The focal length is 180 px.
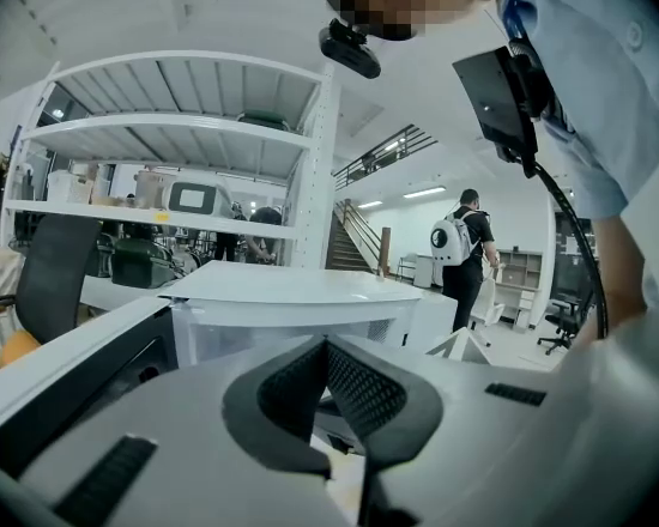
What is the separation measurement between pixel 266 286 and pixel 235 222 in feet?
1.696

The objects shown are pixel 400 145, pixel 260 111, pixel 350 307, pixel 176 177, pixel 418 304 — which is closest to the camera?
pixel 350 307

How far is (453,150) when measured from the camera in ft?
6.660

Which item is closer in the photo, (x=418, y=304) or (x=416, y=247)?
(x=418, y=304)

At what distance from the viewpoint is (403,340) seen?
285 millimetres

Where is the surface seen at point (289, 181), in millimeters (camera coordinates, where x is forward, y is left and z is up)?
(1152, 277, 567)

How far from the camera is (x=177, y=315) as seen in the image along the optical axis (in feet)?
0.469

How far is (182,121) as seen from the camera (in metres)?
0.477

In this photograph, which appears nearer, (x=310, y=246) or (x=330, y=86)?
(x=330, y=86)

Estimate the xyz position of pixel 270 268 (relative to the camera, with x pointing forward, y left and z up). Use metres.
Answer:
(0.410, 0.138, -0.014)

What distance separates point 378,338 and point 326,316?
0.137 m

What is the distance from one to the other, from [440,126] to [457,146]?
0.471 m

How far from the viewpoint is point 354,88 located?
128.9cm

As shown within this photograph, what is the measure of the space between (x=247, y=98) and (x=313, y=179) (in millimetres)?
806

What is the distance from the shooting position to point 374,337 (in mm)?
312

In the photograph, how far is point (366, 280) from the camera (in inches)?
15.76

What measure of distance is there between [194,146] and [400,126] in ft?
14.470

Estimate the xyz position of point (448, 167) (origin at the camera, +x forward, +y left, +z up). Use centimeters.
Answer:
(296.7, -242.3, 189.9)

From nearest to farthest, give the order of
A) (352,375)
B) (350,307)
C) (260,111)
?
(352,375) → (350,307) → (260,111)

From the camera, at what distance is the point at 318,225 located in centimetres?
121.4

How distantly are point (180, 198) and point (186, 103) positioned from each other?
84.6 cm

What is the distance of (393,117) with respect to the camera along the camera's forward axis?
3167mm
